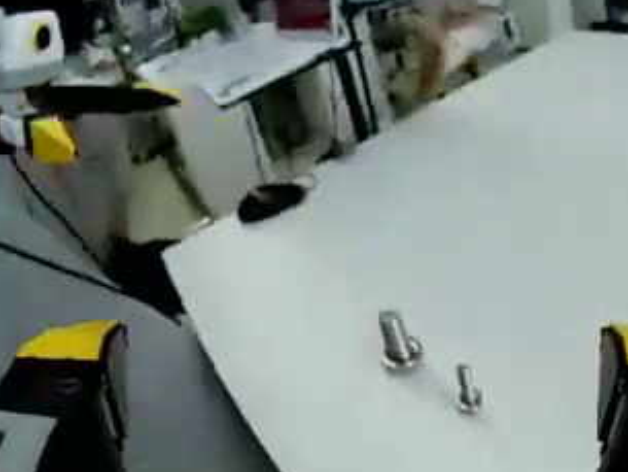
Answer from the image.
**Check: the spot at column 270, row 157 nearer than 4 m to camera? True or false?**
True

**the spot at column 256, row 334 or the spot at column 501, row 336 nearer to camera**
The spot at column 501, row 336

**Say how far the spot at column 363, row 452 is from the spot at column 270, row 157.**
Around 2.424 m

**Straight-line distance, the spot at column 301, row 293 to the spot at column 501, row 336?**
Around 0.234 m

